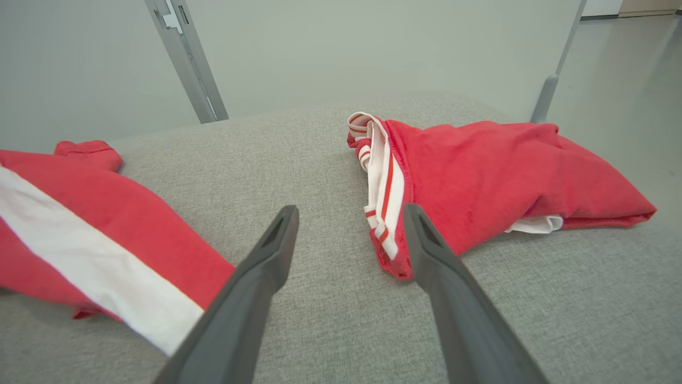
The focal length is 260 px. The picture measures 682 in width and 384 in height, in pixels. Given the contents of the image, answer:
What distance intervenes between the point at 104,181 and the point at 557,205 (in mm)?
326

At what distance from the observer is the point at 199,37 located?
579 mm

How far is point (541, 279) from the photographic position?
0.528ft

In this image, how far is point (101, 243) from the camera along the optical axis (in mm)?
164

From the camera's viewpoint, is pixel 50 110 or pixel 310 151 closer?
pixel 310 151

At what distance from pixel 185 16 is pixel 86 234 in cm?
58.0

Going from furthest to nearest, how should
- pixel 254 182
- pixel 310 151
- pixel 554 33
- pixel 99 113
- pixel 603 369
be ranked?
pixel 554 33 > pixel 99 113 > pixel 310 151 > pixel 254 182 > pixel 603 369

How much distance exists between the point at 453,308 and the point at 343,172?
0.631ft

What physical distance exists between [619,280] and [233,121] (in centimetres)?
43.8

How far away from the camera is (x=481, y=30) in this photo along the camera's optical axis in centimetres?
66.5

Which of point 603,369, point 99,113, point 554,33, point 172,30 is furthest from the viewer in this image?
point 554,33

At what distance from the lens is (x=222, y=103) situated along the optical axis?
67.7cm

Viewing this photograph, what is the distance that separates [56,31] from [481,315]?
0.85m

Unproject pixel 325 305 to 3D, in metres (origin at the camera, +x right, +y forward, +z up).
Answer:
(-0.008, 0.156, -0.069)

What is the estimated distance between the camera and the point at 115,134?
66.1 centimetres

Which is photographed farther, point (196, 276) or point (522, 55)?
point (522, 55)

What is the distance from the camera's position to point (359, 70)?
682 mm

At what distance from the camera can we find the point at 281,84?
67.2 cm

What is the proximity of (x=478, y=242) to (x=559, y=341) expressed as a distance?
64mm

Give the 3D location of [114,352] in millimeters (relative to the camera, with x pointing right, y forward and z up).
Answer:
(-129, 143, -93)

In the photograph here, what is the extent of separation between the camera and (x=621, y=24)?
2.58 m

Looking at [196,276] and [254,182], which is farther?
[254,182]

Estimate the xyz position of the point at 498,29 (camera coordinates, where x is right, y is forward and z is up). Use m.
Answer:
(0.416, 0.668, 0.423)
